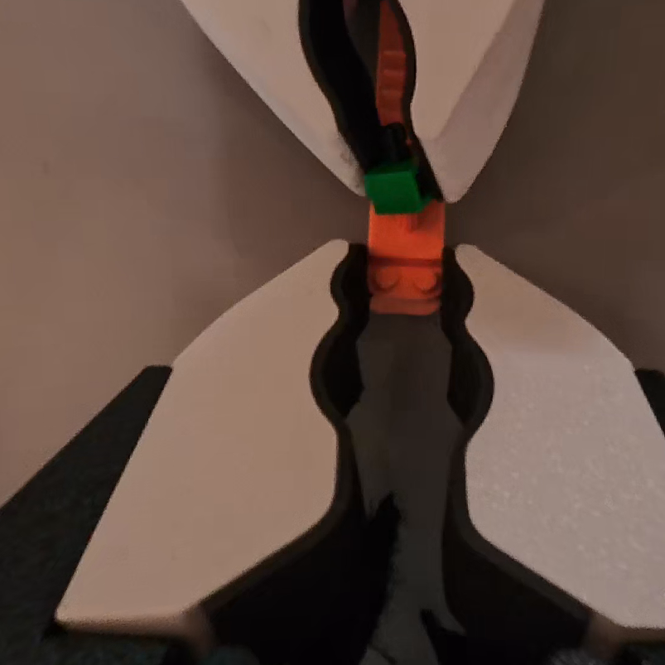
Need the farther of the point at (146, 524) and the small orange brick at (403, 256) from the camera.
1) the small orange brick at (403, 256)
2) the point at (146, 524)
1

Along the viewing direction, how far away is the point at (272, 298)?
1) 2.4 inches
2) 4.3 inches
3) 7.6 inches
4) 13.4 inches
2

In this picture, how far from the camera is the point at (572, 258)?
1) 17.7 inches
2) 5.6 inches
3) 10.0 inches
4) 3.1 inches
2

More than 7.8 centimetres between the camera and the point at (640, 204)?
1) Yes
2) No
1

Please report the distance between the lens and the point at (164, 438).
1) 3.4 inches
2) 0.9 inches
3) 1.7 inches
1

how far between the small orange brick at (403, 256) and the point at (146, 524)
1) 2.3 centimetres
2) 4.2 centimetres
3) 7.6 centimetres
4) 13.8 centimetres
3

